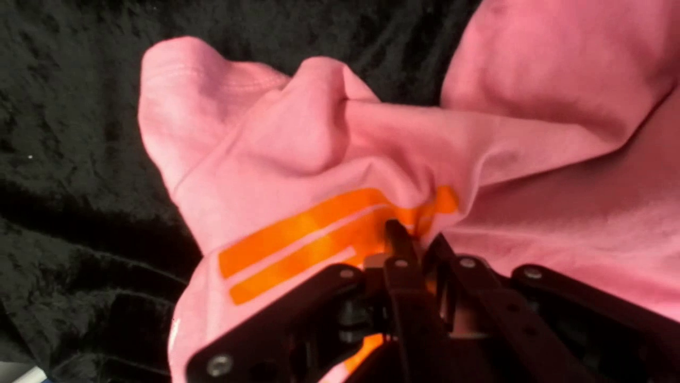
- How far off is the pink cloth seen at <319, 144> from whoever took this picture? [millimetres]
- roughly 152 mm
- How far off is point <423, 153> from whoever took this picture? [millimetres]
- roughly 150 mm
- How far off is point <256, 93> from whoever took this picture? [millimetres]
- roughly 161 mm
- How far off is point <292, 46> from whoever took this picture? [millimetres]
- roughly 172 mm
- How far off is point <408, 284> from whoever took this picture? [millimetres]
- roughly 114 mm
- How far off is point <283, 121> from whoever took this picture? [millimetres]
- roughly 152 mm
